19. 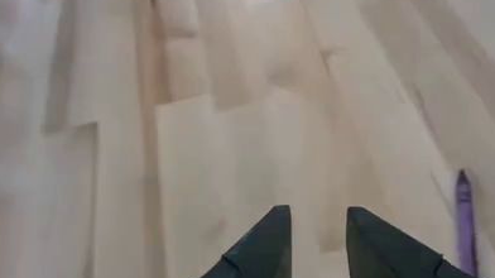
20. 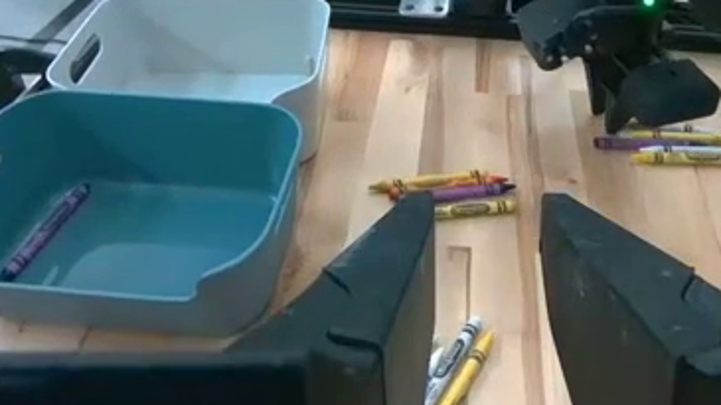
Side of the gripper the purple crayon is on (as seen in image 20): left
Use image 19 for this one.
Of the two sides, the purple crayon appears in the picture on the right.
